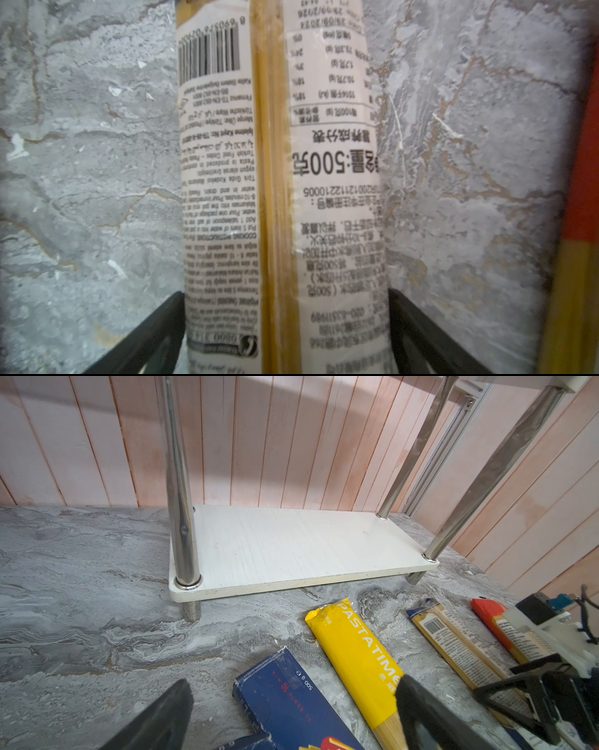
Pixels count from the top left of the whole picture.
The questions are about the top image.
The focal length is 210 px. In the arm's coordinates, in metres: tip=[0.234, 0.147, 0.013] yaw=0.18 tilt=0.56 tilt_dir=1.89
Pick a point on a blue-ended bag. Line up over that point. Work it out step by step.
Blue-ended bag: at (279, 161)
Spot straight below the gripper: (282, 302)
Offset right in the picture ≈ 0.002 m
Offset up in the picture ≈ 0.056 m
Picture right, in the arm's axes = (cos(yaw), sin(yaw)) = (cos(0.18), sin(0.18)) = (0.984, 0.179)
Picture up, in the arm's axes = (-sin(yaw), cos(yaw)) = (-0.179, 0.984)
Move = offset right × picture right + offset up × picture up = 0.002 × (0.984, 0.179) + 0.056 × (-0.179, 0.984) = (-0.008, 0.055) m
Goal = tip + move = (0.234, 0.147) + (-0.008, 0.055) = (0.226, 0.202) m
Length of the move = √((-0.008)² + 0.055²) = 0.056 m
Lined up already (within 0.02 m)? 0.056 ≥ 0.02, so no
